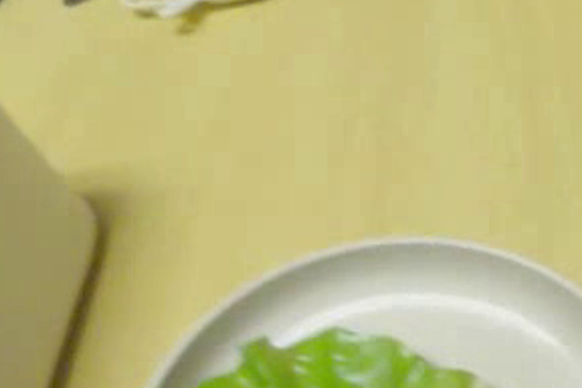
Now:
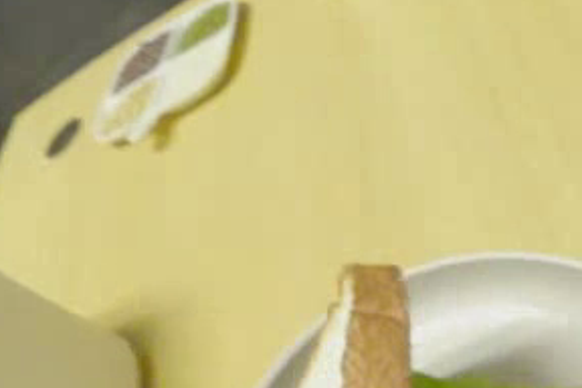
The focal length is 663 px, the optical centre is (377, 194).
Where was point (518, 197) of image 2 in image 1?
[522, 200]
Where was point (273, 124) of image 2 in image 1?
[305, 51]
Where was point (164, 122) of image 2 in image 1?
[198, 9]
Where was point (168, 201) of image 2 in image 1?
[172, 90]
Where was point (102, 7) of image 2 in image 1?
out of view
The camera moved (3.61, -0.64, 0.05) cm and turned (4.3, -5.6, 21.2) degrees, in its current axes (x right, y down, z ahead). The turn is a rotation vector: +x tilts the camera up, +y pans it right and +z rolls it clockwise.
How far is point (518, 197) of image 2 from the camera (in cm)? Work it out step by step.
Match in image 1: (522, 200)
Lens distortion: small
Corrected for the turn = (522, 200) rotated by (-4.3, 5.6, -21.2) degrees = (592, 183)
Parallax in x = 592 − 518 = 74 px
Pixels from centre = 592 − 377 = 215 px
Depth = (focal length × move right − pixels from centre × move ahead) ÷ parallax = (663 × 3.61 − 215 × 0.05) ÷ 74 = (2393.43 − 10.75) ÷ 74 = 2382.68 ÷ 74 = 32.2 cm
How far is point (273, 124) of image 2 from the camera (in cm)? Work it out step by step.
Match in image 1: (305, 51)
Lens distortion: too large to triangulate
Estimated depth ≈ 47.7 cm
